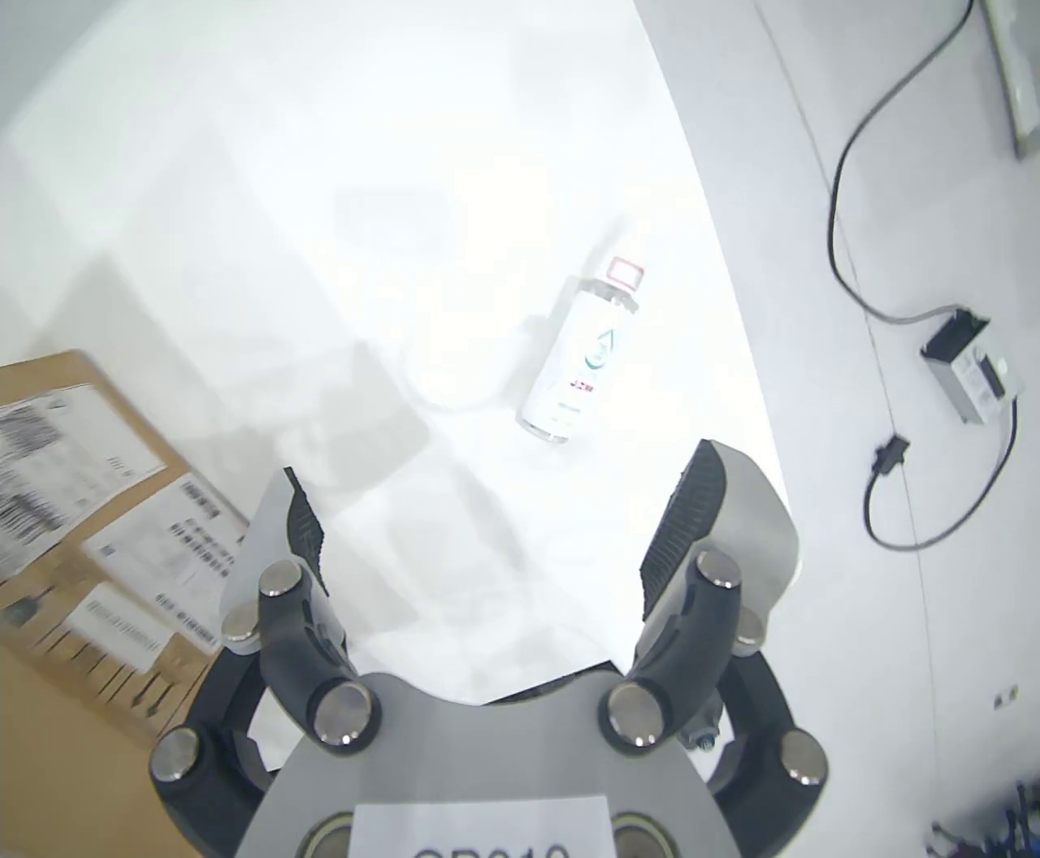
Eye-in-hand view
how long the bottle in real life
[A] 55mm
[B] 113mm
B
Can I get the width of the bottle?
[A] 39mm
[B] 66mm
A
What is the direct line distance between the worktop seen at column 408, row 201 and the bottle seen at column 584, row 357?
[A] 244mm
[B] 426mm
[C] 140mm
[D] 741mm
C
